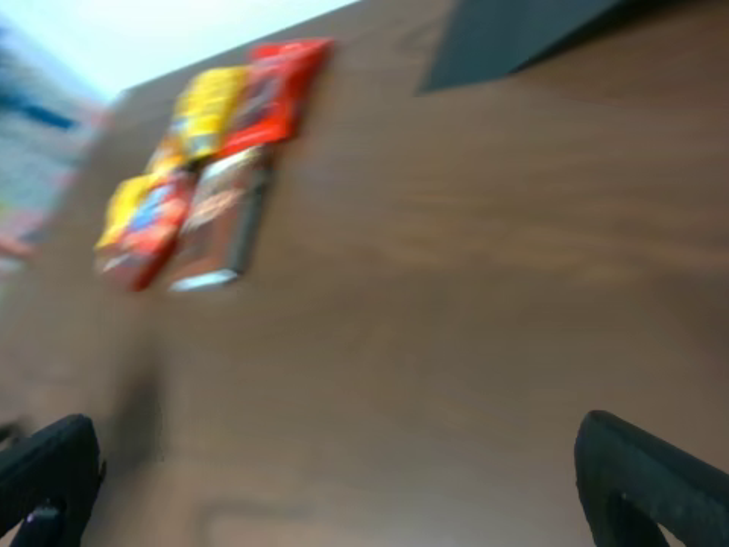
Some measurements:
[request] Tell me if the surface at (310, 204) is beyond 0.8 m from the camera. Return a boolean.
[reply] False
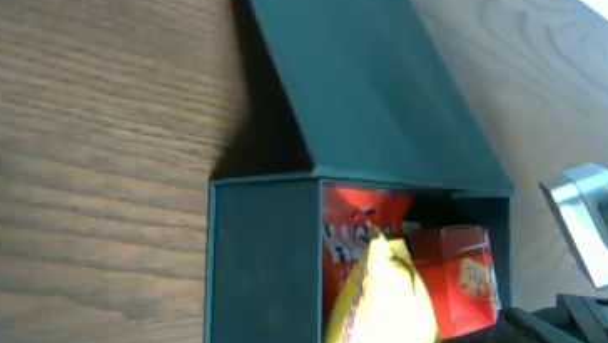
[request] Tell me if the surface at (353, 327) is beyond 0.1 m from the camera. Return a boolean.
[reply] True
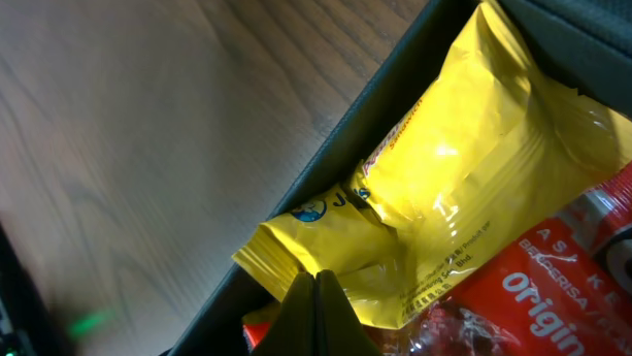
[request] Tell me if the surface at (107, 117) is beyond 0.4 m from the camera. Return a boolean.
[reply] False
